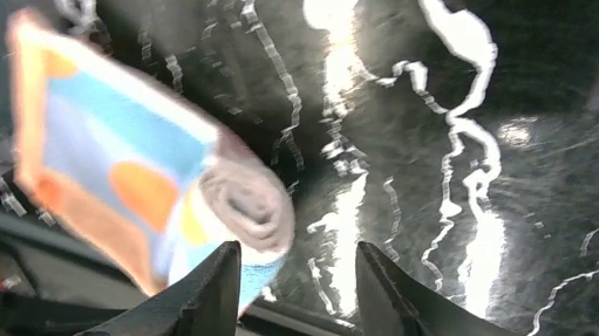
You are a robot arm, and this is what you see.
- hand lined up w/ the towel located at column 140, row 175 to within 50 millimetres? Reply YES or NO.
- NO
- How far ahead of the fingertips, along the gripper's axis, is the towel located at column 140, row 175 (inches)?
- approximately 2.9 inches
